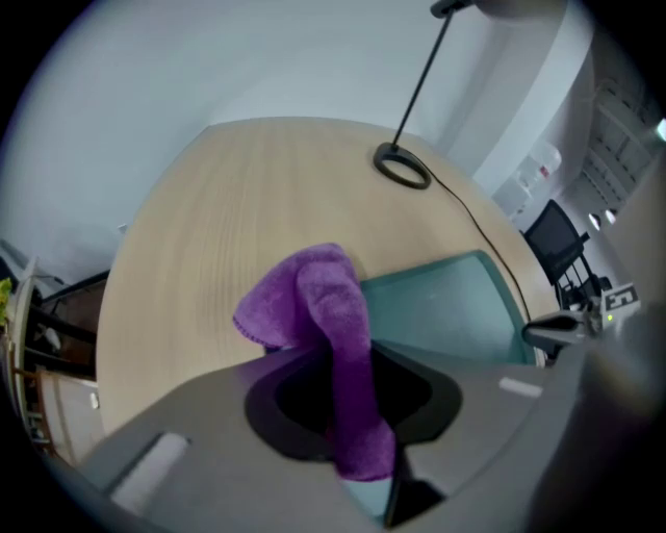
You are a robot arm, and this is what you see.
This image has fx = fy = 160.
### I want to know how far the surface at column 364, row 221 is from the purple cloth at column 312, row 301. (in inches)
5.7 inches

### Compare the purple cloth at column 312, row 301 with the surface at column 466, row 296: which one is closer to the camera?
the purple cloth at column 312, row 301

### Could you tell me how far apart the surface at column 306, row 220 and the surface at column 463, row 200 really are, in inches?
16.1 inches

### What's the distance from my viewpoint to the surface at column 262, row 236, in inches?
6.5 inches

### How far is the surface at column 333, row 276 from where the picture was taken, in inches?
4.2 inches

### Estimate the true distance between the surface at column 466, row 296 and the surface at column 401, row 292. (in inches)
4.3 inches

